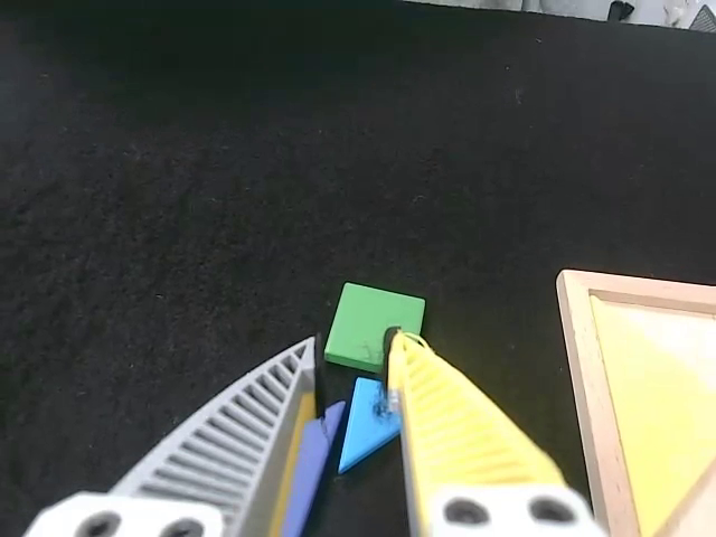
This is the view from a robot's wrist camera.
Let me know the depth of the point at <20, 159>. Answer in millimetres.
255
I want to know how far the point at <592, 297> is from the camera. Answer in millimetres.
223
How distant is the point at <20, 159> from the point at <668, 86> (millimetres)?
379
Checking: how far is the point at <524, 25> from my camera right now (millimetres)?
361
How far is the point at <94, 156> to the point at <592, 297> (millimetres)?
248
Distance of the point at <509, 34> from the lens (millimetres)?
352
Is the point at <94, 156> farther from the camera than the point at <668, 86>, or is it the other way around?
point at <668, 86>
